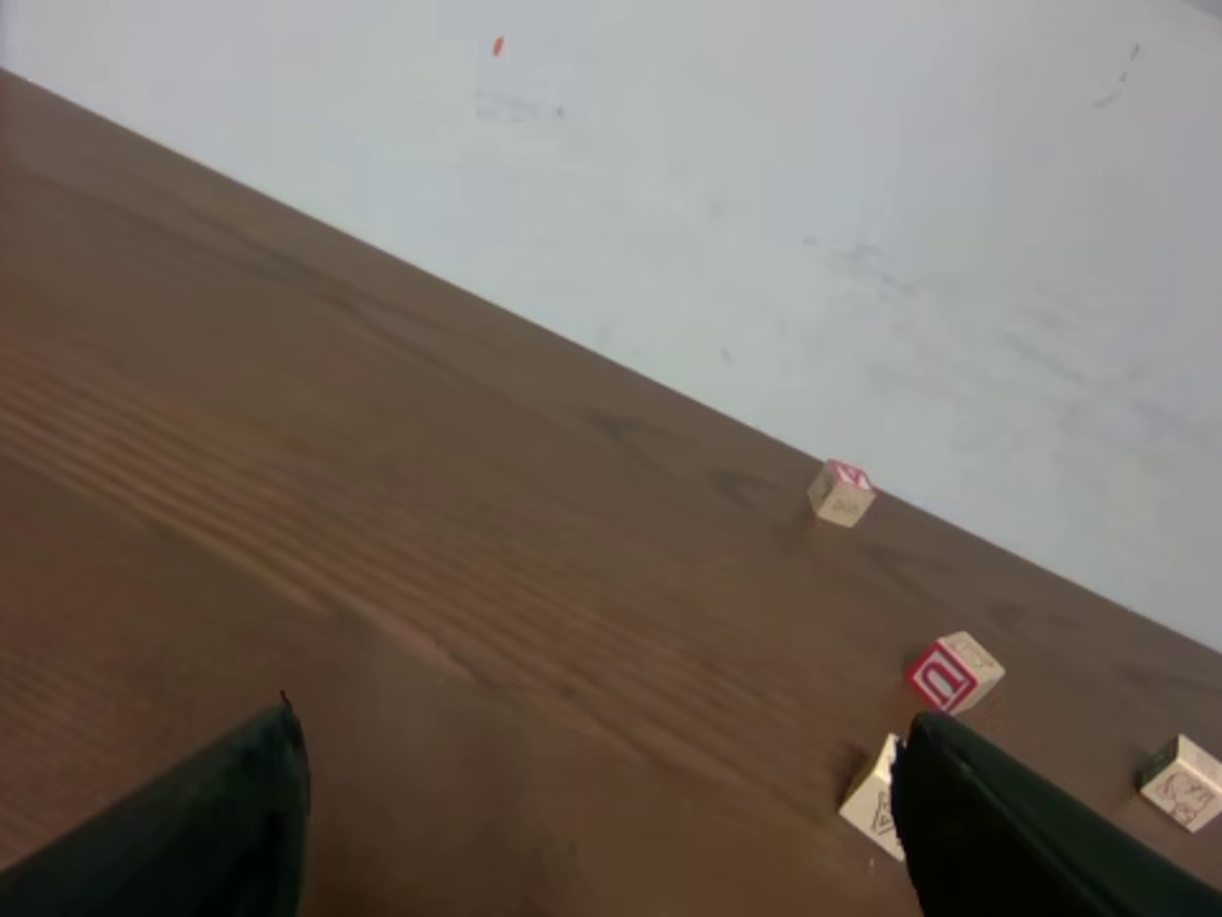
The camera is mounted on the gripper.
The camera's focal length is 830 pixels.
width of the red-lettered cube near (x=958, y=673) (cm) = 3.9
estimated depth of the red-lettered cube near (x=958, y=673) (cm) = 41.3
